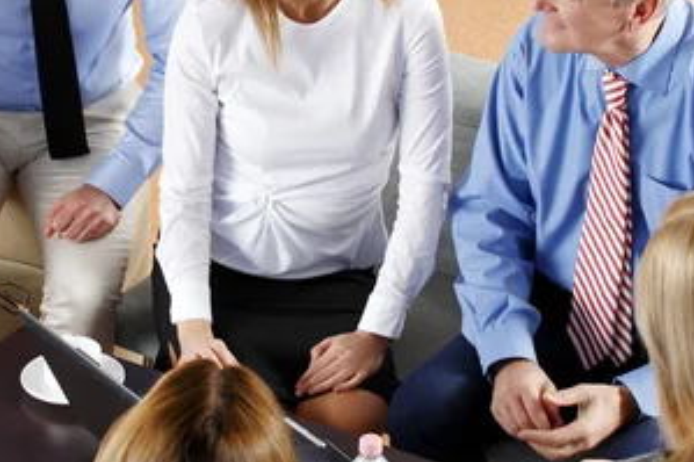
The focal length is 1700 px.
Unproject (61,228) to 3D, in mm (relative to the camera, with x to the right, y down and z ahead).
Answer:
(-530, -4, 3142)

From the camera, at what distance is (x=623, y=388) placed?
2.64m

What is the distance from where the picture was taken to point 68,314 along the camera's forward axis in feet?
10.2

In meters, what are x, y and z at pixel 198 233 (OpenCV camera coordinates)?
(-0.26, 0.00, 2.92)

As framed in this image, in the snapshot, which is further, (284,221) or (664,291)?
(284,221)

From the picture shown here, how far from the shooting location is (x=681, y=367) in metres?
1.76

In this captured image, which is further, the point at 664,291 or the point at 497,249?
the point at 497,249

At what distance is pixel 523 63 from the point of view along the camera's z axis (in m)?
2.74

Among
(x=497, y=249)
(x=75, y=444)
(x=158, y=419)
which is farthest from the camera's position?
(x=497, y=249)

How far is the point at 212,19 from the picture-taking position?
280 cm

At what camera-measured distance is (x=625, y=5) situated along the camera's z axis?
2.55 metres

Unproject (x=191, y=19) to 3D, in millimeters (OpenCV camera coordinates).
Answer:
(-259, -352, 2816)

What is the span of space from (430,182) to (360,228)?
164 mm

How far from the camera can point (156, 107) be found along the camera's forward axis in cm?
323

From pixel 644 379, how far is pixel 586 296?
0.18 meters

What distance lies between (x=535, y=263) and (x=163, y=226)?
0.64 metres

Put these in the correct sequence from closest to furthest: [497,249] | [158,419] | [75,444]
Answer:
[158,419]
[75,444]
[497,249]

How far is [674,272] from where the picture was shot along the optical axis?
5.74ft

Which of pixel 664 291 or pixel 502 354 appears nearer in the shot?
pixel 664 291

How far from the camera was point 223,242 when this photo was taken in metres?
2.98

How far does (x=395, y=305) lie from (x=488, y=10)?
252 cm

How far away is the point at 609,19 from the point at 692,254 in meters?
0.88

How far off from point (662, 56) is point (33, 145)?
4.24 feet
